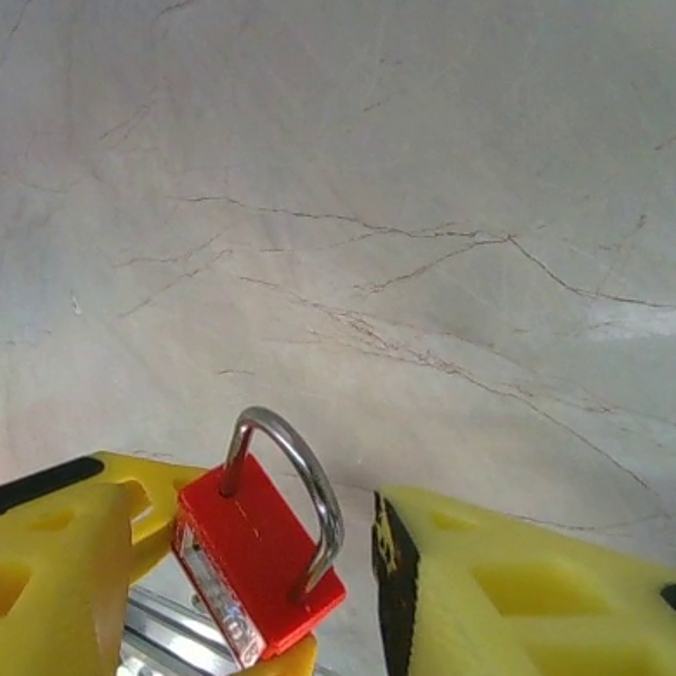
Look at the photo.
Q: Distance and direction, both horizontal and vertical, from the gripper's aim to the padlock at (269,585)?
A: Centering the claw on the padlock at (269,585) means moving it 0.5 cm to the right and 5.4 cm down.
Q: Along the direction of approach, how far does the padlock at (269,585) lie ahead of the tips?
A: Counting only the direction the gripper points, the padlock at (269,585) is ahead of the jaw tips by 3.2 cm.
